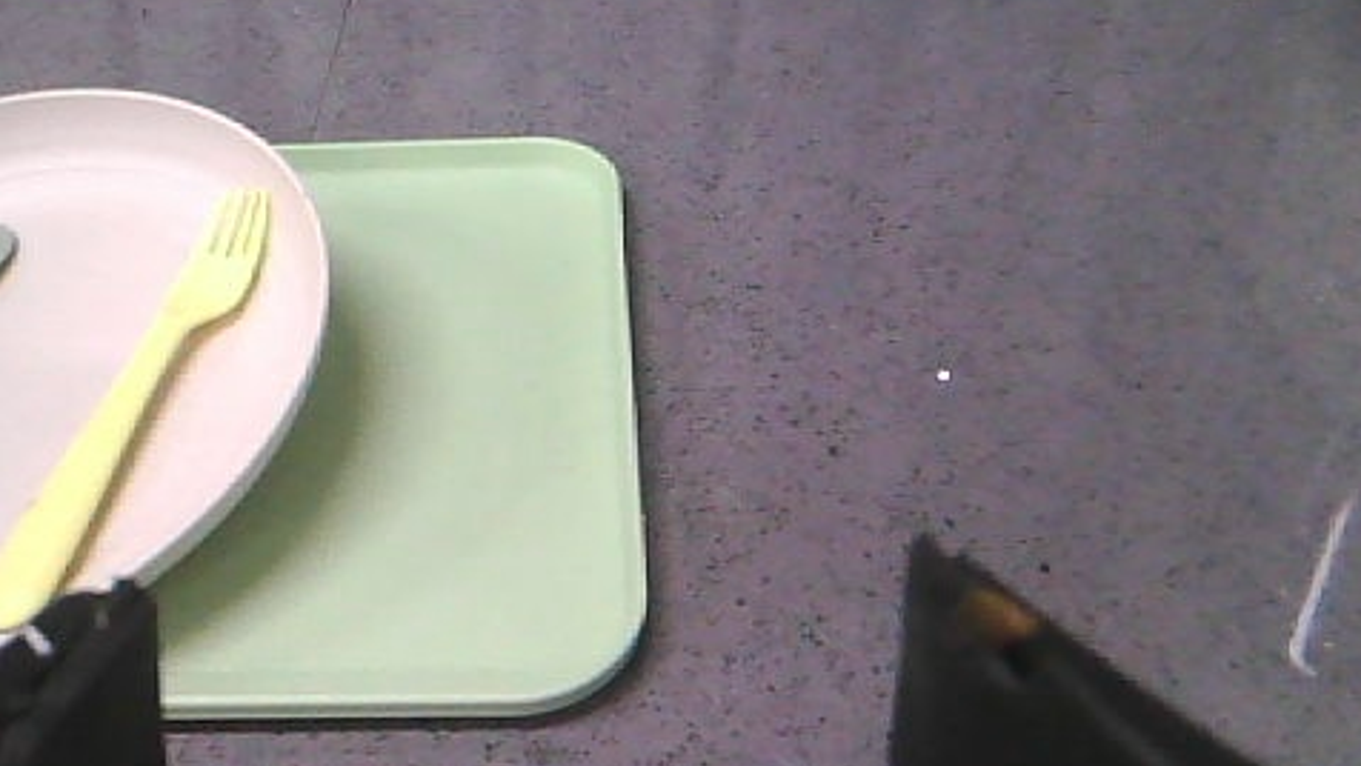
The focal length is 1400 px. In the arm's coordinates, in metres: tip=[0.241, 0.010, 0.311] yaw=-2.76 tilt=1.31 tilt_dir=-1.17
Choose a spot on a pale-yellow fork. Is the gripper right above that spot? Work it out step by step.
Pale-yellow fork: pixel (132, 418)
Going straight down, the gripper lands: below the image
Gap right in the image ≈ -0.135 m
Gap up in the image ≈ 0.261 m
Image right, in the arm's axes = (cos(yaw), sin(yaw)) = (cos(-2.76), sin(-2.76)) = (-0.928, -0.372)
Image up, in the arm's axes = (-sin(yaw), cos(yaw)) = (0.372, -0.928)
Move = gap right × image right + gap up × image up = -0.135 × (-0.928, -0.372) + 0.261 × (0.372, -0.928) = (0.222, -0.192) m
Target = tip + move = (0.241, 0.010) + (0.222, -0.192) = (0.463, -0.182) m
Distance to move = √(0.222² + (-0.192)²) = 0.294 m
Lined up (within 0.02 m)? 0.294 ≥ 0.02, so no
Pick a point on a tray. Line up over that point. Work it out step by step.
Tray: pixel (476, 447)
Going straight down, the gripper lands: below the image
Gap right in the image ≈ -0.027 m
Gap up in the image ≈ 0.245 m
Image right, in the arm's axes = (cos(yaw), sin(yaw)) = (cos(-2.76), sin(-2.76)) = (-0.928, -0.372)
Image up, in the arm's axes = (-sin(yaw), cos(yaw)) = (0.372, -0.928)
Move = gap right × image right + gap up × image up = -0.027 × (-0.928, -0.372) + 0.245 × (0.372, -0.928) = (0.116, -0.217) m
Target = tip + move = (0.241, 0.010) + (0.116, -0.217) = (0.357, -0.207) m
Distance to move = √(0.116² + (-0.217)²) = 0.246 m
Lined up before moving (within 0.02 m)? 0.246 ≥ 0.02, so no
